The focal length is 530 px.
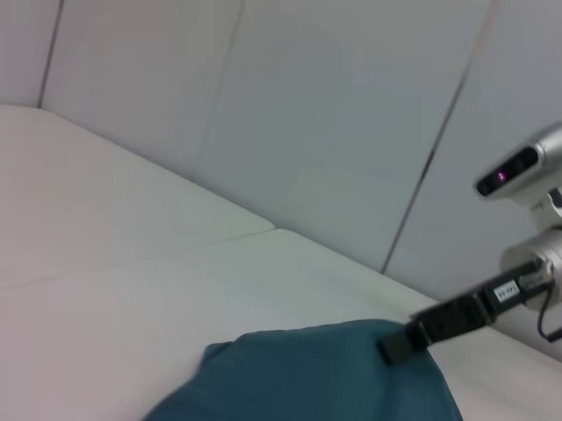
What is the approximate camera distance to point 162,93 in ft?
3.238

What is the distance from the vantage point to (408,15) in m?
0.795

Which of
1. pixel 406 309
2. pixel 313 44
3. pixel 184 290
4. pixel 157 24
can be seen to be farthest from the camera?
pixel 157 24

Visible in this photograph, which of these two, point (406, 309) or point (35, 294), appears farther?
point (406, 309)

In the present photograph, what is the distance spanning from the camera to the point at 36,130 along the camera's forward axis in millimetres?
929

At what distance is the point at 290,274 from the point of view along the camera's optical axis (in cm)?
69.4

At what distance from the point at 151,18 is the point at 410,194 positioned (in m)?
0.562

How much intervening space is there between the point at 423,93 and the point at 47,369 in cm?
64.0

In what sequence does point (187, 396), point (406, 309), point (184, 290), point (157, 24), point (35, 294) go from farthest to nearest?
point (157, 24) > point (406, 309) > point (184, 290) > point (35, 294) > point (187, 396)

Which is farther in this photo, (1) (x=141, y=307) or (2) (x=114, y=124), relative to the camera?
(2) (x=114, y=124)

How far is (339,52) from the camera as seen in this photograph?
84.3cm

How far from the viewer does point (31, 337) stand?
1.270ft

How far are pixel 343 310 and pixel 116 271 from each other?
269mm

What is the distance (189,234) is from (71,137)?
399 millimetres

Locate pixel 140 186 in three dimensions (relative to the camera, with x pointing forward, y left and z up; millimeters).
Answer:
(832, 210, 43)

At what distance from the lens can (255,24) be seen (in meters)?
0.897

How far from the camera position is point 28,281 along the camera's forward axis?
45.6cm

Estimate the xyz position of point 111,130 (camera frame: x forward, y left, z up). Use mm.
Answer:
(1044, 317, 163)

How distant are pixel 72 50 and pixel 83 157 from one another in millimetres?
303

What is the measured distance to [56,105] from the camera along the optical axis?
1087 millimetres

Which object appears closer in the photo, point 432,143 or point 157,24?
point 432,143

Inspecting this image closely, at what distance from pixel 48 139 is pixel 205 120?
0.262m

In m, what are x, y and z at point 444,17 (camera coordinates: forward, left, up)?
(0.775, -0.243, 0.283)
